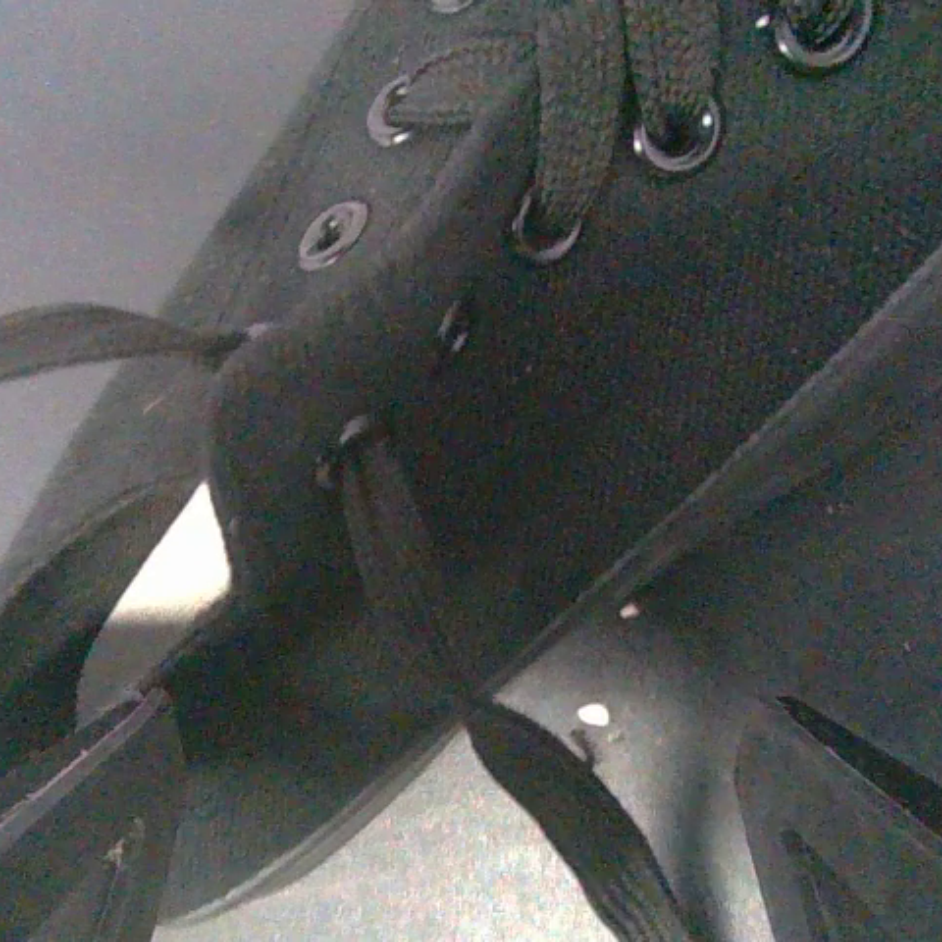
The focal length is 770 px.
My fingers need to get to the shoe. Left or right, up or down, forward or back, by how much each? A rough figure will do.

Right 1 cm, then up 5 cm, then forward 1 cm

